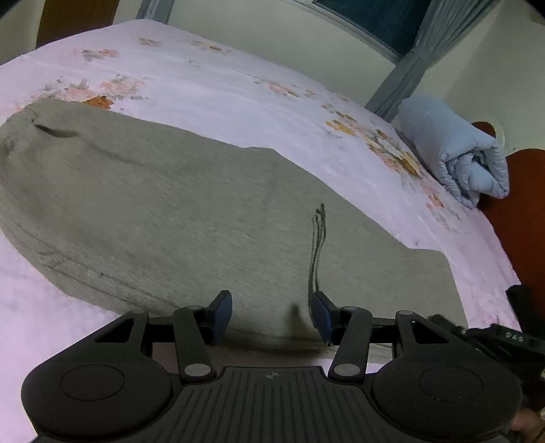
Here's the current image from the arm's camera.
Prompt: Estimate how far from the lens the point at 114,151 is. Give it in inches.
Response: 8.4 in

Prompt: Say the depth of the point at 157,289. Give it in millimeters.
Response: 161 mm

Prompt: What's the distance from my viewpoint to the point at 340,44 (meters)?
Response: 1.338 m

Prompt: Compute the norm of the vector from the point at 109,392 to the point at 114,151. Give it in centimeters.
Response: 24.3 cm

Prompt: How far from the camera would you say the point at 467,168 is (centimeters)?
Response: 83.3 cm

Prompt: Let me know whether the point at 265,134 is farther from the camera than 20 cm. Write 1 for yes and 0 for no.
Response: 1

